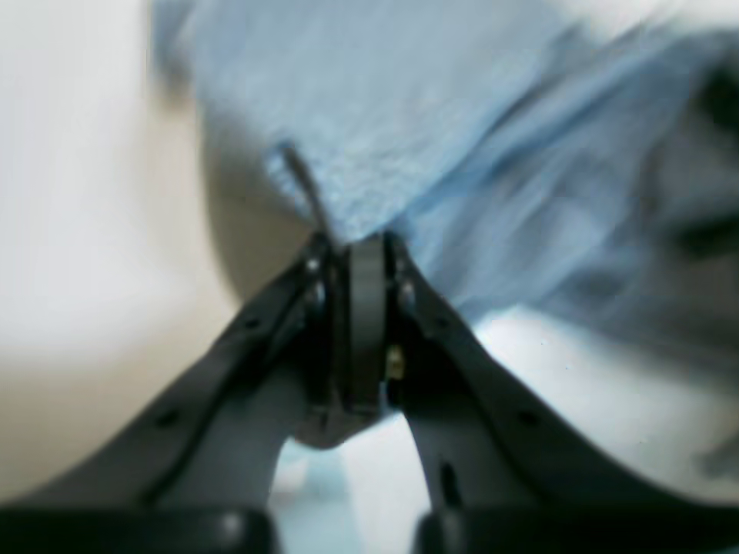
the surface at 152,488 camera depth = 1.9 inches.
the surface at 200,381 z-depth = 2.6 inches.
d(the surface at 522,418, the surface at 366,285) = 1.9 inches.
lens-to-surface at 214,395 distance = 2.5 inches.
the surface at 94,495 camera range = 1.8 inches.
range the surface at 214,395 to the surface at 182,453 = 0.4 inches.
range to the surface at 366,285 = 3.9 inches.
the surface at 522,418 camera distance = 2.4 inches.
